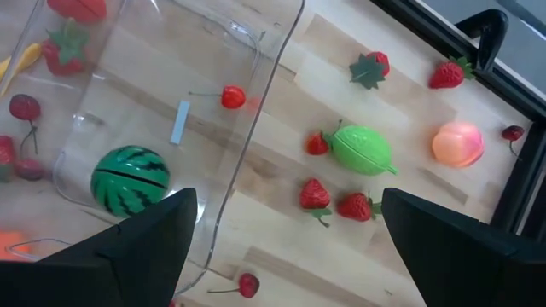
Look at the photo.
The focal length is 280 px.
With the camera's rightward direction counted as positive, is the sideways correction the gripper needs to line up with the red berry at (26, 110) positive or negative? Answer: negative
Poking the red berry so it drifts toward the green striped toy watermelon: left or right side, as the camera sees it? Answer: left
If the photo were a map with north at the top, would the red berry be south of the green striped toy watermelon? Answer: no
